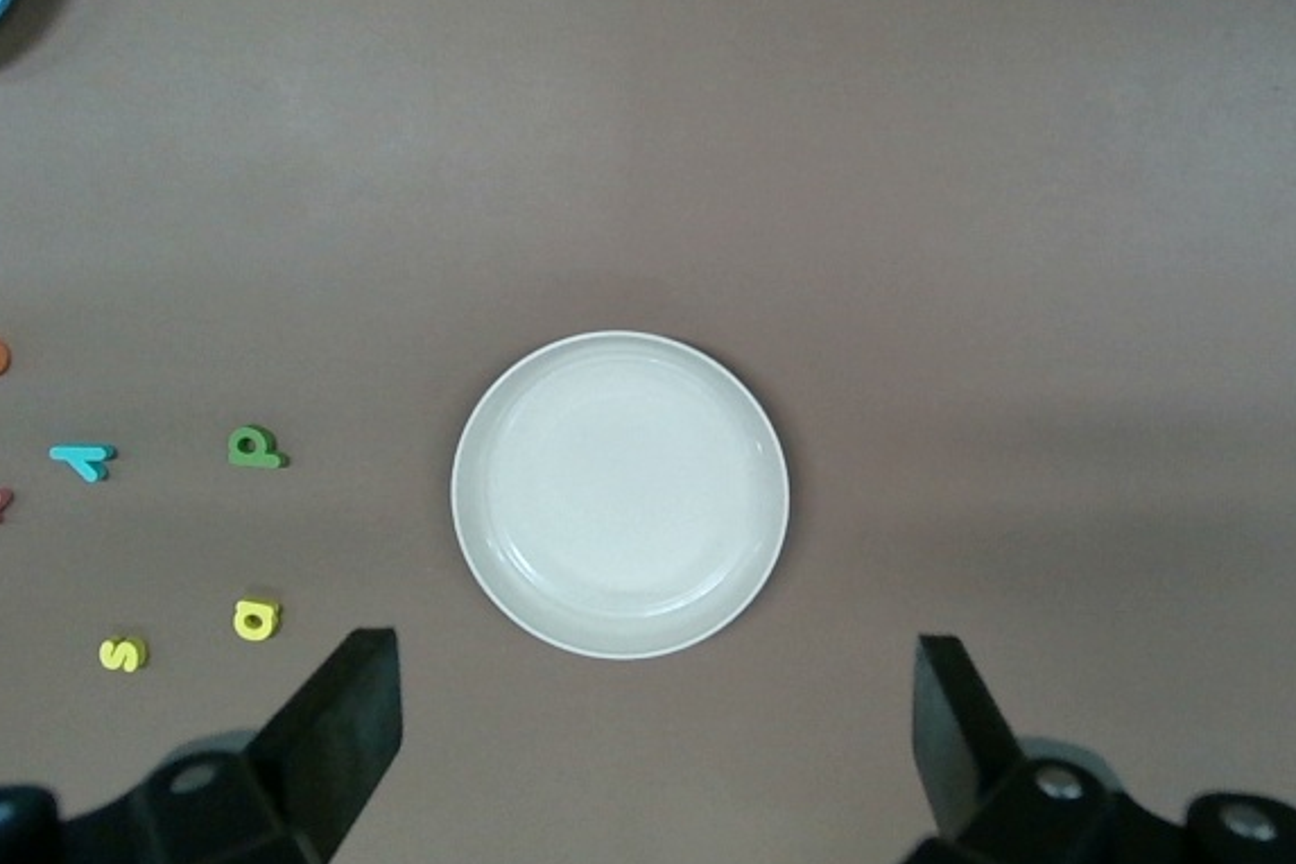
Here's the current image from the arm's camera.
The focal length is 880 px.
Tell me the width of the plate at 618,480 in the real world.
19.7 centimeters.
